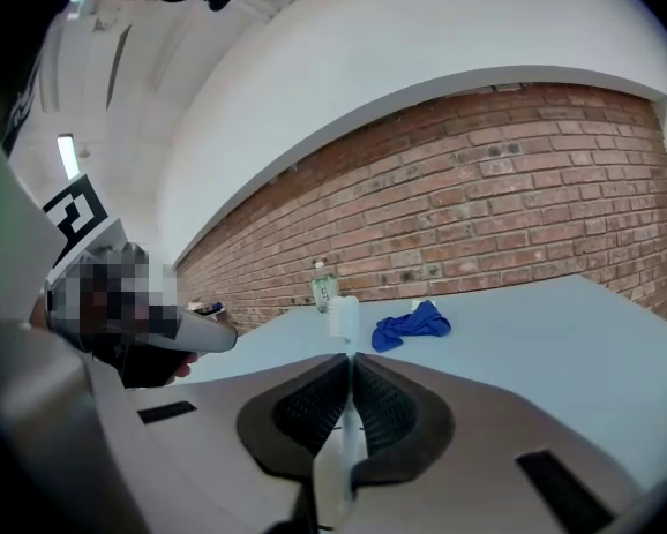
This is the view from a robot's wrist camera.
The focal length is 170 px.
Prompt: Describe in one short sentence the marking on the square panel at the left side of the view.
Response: It has a black-and-white blocky pattern like a fiducial marker.

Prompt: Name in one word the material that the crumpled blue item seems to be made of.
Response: Fabric

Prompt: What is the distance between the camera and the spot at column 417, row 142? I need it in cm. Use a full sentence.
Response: From the viewpoint of this photo, the spot at column 417, row 142 is 49.7 cm away.

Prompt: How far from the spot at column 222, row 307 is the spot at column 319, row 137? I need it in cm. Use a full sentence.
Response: The Euclidean distance from the spot at column 319, row 137 to the spot at column 222, row 307 measures 164.4 cm.

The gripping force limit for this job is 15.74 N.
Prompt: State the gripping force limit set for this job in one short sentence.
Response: The gripping force limit is 15.74 N.

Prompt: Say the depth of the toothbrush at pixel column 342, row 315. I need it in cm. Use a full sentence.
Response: Measured from the camera, the toothbrush at pixel column 342, row 315 is 10.4 cm away.

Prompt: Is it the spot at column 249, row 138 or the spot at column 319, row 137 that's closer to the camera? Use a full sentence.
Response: Of the spot at column 249, row 138 and the spot at column 319, row 137, the one in front from the camera's view is the spot at column 319, row 137.

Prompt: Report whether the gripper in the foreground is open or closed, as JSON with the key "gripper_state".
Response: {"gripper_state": "closed"}

